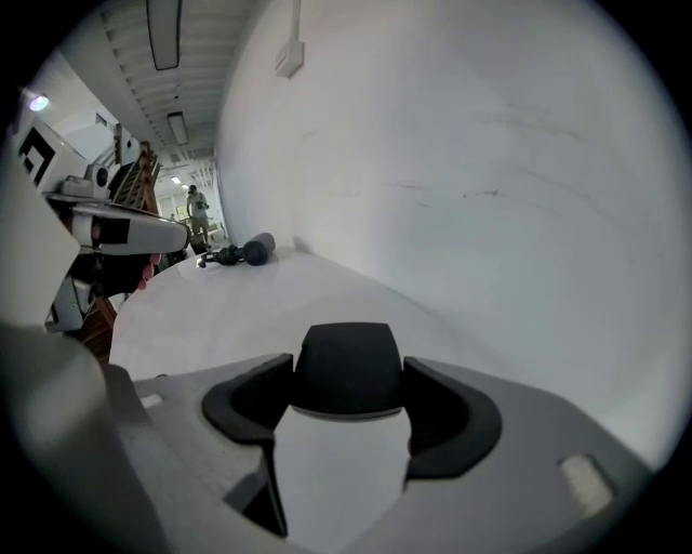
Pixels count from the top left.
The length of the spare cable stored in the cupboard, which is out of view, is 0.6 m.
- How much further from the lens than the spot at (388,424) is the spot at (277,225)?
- From the viewpoint, the spot at (277,225) is farther than the spot at (388,424) by approximately 519 millimeters.
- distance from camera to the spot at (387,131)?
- The spot at (387,131) has a depth from the camera of 194 millimeters.
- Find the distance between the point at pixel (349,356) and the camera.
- The point at pixel (349,356) has a depth from the camera of 108 millimeters.
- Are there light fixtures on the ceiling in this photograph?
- Yes, there are.
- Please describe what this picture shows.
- A wide-angle view from a gripper shows a white surface beside a scuffed white wall, with a black object lying on the surface and other equipment and a person in the background.
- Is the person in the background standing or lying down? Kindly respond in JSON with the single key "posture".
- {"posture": "standing"}
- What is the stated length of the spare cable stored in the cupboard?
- 0.6 m
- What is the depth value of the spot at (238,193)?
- The distance between the camera and the spot at (238,193) comes out to 1123 millimeters.
